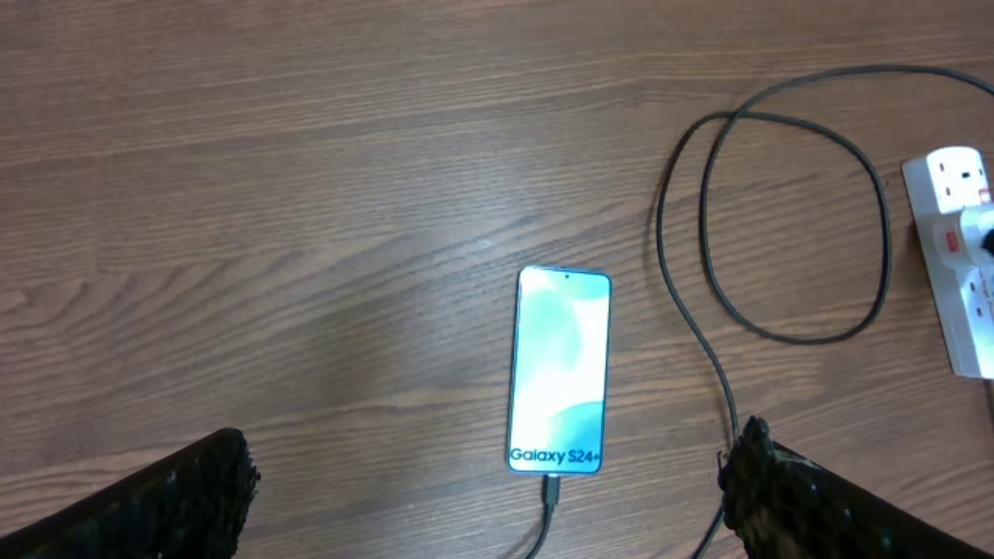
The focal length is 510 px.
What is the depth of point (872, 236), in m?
0.46
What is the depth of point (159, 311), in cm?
36.0
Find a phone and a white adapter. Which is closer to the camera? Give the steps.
Phone: pixel (556, 412), depth ≈ 39.1 cm
White adapter: pixel (943, 176), depth ≈ 44.3 cm
Comparison: 39.1 < 44.3
Closer: phone
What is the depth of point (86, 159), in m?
0.36
